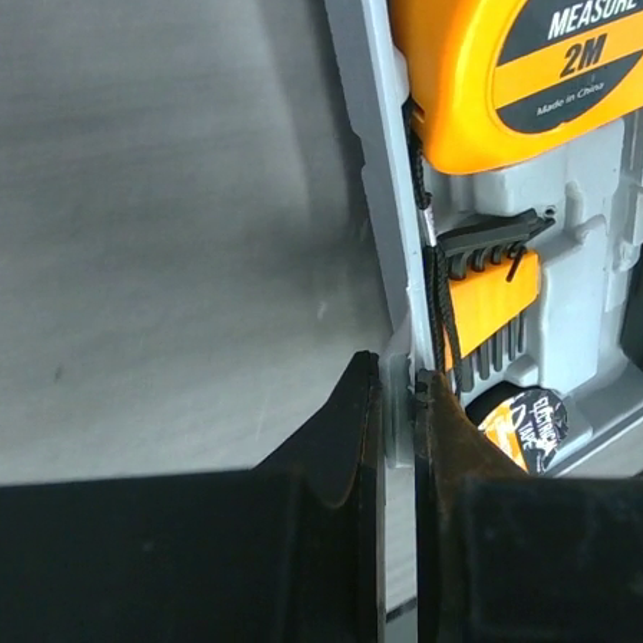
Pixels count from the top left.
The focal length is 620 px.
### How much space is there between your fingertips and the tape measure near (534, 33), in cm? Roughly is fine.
8

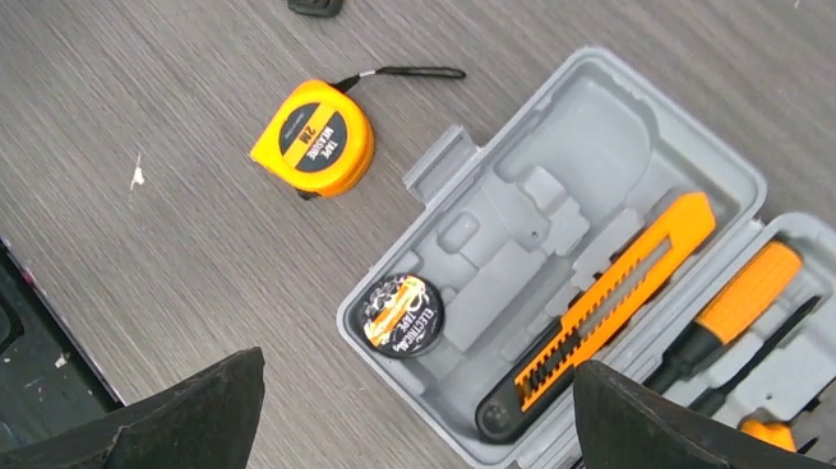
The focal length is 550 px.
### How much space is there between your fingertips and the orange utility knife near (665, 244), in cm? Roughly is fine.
18

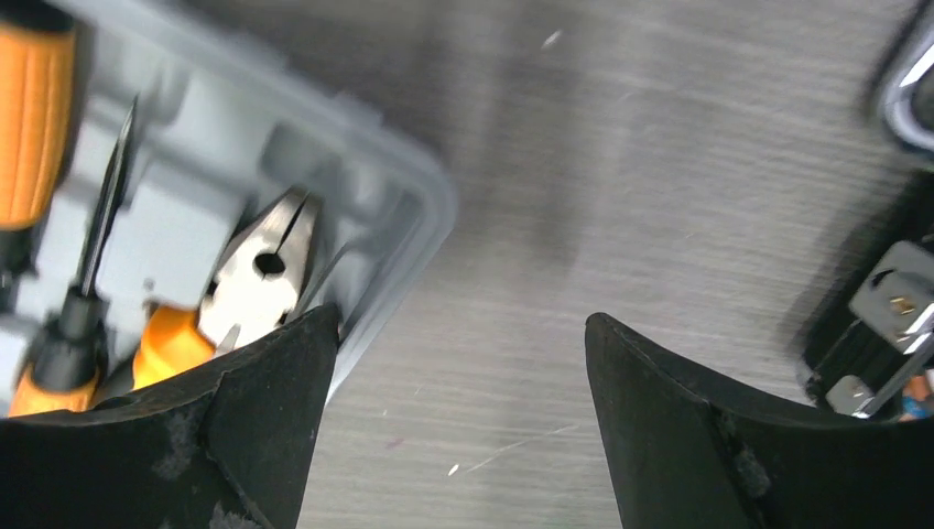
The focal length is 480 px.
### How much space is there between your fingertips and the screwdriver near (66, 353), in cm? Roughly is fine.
12

